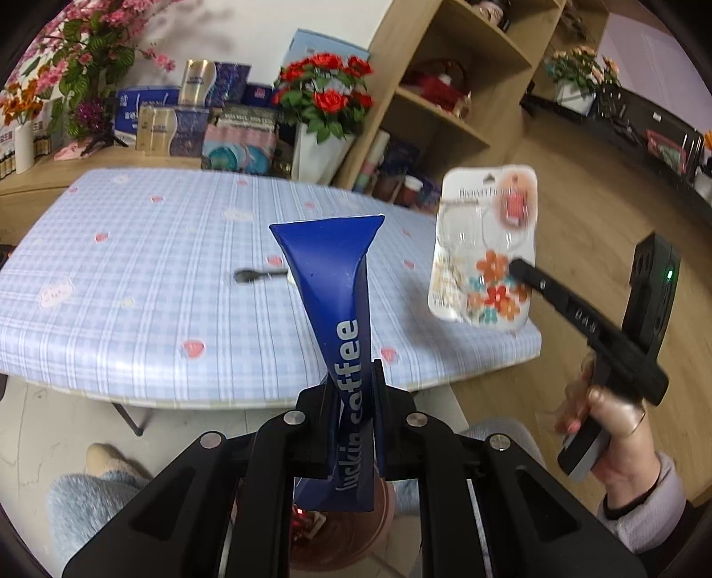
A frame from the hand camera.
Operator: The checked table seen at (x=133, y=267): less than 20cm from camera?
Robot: no
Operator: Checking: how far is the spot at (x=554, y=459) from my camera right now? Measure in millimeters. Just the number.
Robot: 567
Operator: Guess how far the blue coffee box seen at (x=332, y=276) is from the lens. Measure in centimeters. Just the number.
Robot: 7.7
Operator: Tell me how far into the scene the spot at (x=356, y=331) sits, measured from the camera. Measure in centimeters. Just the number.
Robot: 7.9
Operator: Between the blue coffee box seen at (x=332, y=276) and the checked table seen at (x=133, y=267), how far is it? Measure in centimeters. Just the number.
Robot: 38.6
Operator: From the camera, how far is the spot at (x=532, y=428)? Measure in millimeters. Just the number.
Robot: 678
